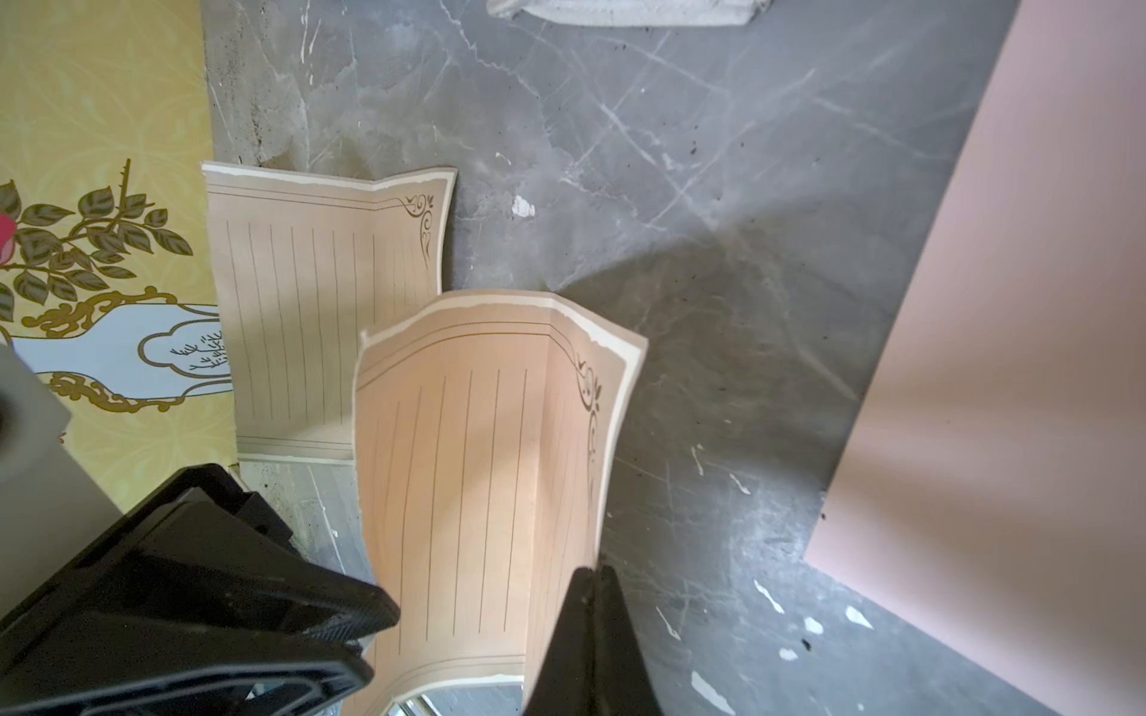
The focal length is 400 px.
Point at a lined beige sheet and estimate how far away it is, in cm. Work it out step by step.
Location: (324, 247)
Edge pixels: (322, 459), (329, 177)
Size in pixels = sqrt((329 - 322)^2 + (459 - 177)^2) = 282 px
Physical size: about 18.1 cm
Distance from the camera = focal length * physical size / size in pixels = 400 * 18.1 / 282 = 25.7 cm
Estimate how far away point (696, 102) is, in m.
0.131
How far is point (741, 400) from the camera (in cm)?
12.9
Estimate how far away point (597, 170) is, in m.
0.156
